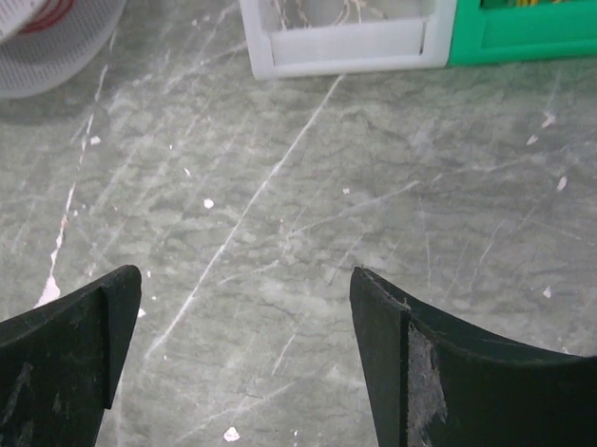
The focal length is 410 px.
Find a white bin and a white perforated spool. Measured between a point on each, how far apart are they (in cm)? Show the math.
White bin: pixel (313, 37), depth ≈ 25.3 cm
White perforated spool: pixel (25, 66), depth ≈ 35.4 cm
Gap in the image plane ≈ 23.7 cm
Depth gap = 35.4 − 25.3 = 10.1 cm
Straight-line distance = √(gap in the image plane² + depth gap²) = √(23.7² + 10.1²) = 25.8 cm
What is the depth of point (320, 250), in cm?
27.8
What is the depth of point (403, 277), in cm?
26.3
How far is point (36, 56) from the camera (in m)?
0.353
